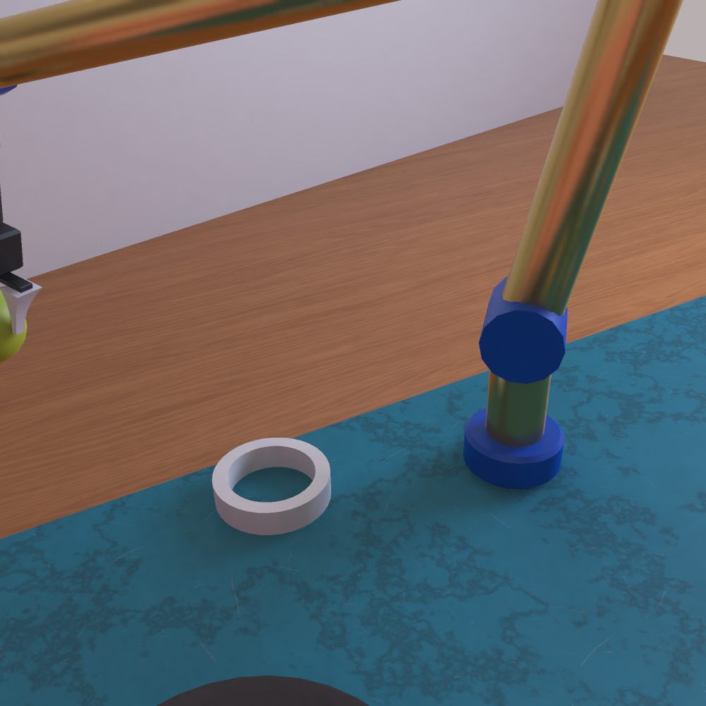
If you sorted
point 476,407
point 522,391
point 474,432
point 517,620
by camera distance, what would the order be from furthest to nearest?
point 476,407 → point 474,432 → point 522,391 → point 517,620

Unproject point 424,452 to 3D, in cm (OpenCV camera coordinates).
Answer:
(6.7, 9.3, 73.5)

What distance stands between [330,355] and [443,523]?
4.749 ft

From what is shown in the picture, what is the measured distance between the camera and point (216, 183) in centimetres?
293.3

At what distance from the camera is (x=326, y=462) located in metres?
0.686

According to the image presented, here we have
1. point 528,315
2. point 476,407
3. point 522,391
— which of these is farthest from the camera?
point 476,407

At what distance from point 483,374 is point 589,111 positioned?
36.9cm

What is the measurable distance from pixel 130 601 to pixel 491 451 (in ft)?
1.036

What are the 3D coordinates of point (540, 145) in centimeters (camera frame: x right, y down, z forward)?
(88.4, -97.7, 371.4)

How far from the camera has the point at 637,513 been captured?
25.88 inches

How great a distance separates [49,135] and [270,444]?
207.1 cm

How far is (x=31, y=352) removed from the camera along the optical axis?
213.5 cm

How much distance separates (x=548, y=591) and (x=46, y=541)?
0.401 m

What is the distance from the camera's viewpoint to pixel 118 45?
1.955 feet

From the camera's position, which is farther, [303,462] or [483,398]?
[483,398]

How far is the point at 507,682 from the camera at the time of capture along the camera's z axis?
52.1 centimetres

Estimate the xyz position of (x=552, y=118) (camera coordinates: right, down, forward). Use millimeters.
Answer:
(1050, -1236, 4145)

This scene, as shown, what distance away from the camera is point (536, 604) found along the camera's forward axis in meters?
0.577

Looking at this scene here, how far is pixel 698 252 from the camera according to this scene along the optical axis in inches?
102.80

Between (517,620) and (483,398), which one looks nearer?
(517,620)

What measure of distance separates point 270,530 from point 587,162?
14.68 inches

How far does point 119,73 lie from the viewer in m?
2.522

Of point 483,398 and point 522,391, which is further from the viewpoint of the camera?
point 483,398
